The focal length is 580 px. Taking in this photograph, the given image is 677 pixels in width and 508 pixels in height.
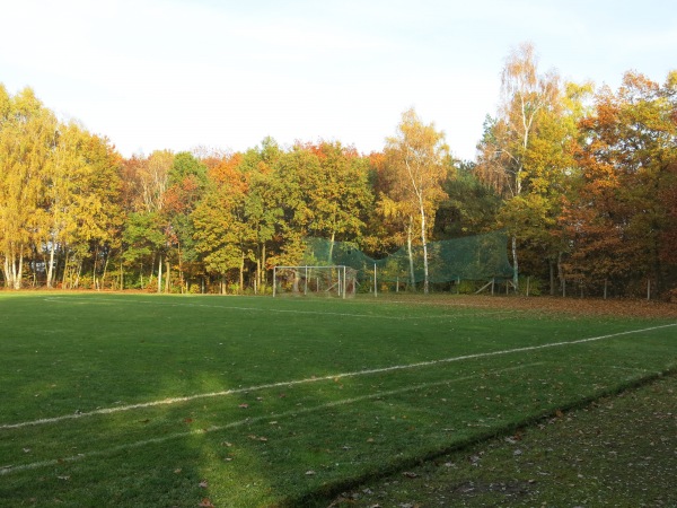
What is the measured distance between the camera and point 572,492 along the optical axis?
4.21 meters

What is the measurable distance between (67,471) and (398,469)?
258 centimetres

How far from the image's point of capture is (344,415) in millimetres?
6266

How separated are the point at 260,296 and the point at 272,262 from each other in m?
6.22

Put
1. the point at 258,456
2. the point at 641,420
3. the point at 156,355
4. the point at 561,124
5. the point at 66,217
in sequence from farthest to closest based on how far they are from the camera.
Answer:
the point at 66,217 → the point at 561,124 → the point at 156,355 → the point at 641,420 → the point at 258,456

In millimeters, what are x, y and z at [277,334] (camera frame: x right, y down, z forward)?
(-1503, 1972, 14148)

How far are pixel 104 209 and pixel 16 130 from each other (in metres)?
8.77

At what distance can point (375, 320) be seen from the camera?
750 inches

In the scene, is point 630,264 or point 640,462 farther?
point 630,264

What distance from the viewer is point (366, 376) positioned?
8703 mm

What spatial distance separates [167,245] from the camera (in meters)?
49.0

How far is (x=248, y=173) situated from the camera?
156 ft

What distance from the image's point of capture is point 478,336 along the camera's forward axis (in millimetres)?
14008

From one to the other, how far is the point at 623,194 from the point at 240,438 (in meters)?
28.9

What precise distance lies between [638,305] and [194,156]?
41566 mm

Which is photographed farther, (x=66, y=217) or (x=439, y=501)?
(x=66, y=217)

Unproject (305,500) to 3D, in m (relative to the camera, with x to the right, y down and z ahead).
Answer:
(-0.23, 1.72, 4.04)

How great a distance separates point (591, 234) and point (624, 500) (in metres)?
29.7

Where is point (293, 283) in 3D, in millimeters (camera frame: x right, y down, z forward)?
(-3044, 2042, 39531)

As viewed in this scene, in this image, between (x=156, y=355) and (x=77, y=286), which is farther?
(x=77, y=286)

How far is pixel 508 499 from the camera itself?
13.4 feet

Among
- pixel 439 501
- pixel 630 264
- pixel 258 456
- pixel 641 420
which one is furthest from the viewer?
pixel 630 264

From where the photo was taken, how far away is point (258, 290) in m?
44.9
